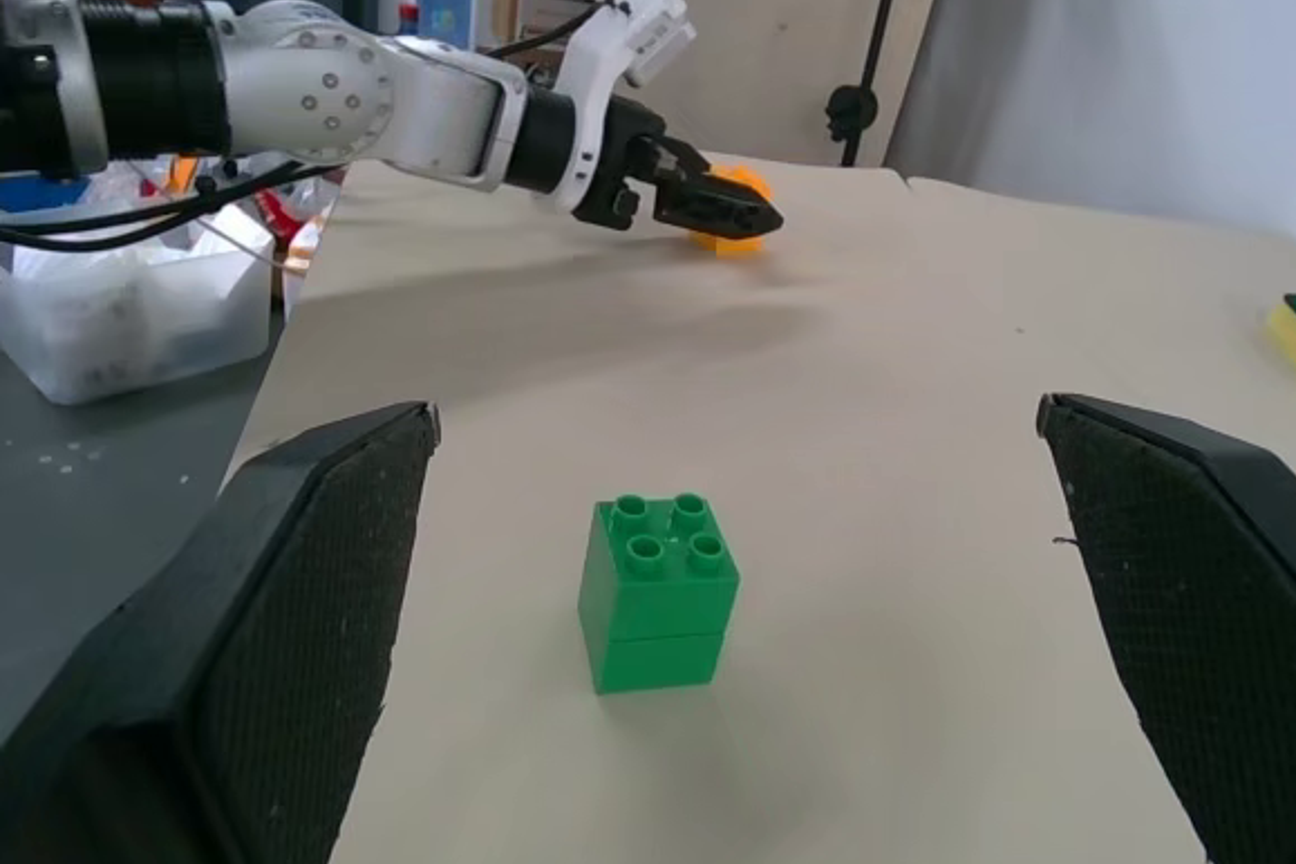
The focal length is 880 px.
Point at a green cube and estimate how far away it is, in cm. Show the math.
Pixel: (661, 594)
Edges: (655, 501), (662, 689)
Span in the image = sqrt((662 - 655)^2 + (689 - 501)^2) = 188 px
Real span: about 5.0 cm
Distance = focal length * real span / span in the image = 880 * 5.0 / 188 = 23.4 cm
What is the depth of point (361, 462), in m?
0.08
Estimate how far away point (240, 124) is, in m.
0.33
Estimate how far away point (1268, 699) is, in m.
0.07
